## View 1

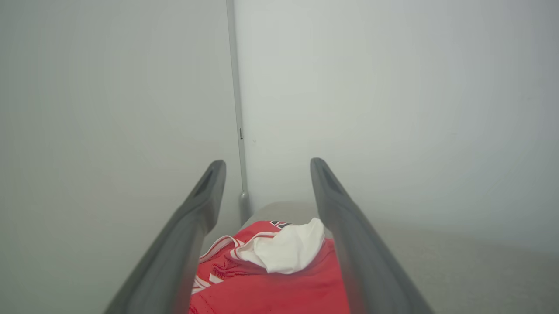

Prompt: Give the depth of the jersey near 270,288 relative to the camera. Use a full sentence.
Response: The camera is separated from the jersey near 270,288 by 0.272 meters.

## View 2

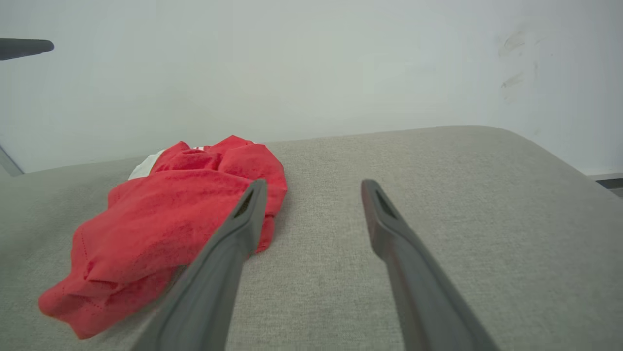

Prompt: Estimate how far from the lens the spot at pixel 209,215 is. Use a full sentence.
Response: Along the camera's viewing axis, the spot at pixel 209,215 is 0.185 meters out.

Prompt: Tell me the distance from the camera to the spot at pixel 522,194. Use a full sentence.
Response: The depth at the spot at pixel 522,194 is 0.256 meters.

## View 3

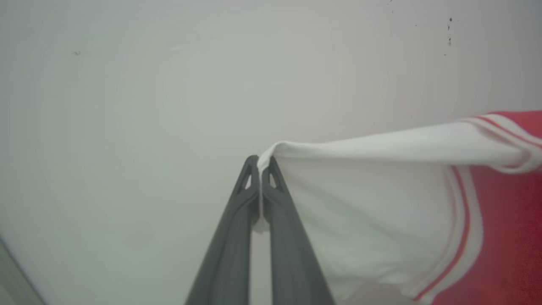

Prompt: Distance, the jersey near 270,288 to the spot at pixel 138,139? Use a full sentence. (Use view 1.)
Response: The Euclidean distance from the jersey near 270,288 to the spot at pixel 138,139 measures 0.366 meters.

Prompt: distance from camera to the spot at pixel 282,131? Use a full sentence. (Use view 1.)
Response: Relative to the camera, the spot at pixel 282,131 sits at a depth of 0.659 meters.

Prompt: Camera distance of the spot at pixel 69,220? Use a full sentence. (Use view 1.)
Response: The distance between the lens and the spot at pixel 69,220 is 0.338 meters.

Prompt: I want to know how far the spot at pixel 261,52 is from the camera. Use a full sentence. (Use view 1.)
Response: The camera sees the spot at pixel 261,52 at a depth of 0.612 meters.

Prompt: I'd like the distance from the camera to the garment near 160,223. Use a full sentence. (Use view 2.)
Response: Seen from the camera, the garment near 160,223 lies at a depth of 0.173 meters.

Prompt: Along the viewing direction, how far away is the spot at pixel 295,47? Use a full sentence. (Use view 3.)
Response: Measured from the camera, the spot at pixel 295,47 is 0.329 meters away.

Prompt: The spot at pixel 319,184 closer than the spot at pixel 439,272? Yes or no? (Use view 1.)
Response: yes

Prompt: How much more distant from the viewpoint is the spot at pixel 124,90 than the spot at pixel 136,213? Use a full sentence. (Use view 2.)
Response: Taking the spot at pixel 136,213 as the reference, the spot at pixel 124,90 is farther away by 0.383 meters.

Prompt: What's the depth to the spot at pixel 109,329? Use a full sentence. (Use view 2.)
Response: The camera is separated from the spot at pixel 109,329 by 0.179 meters.

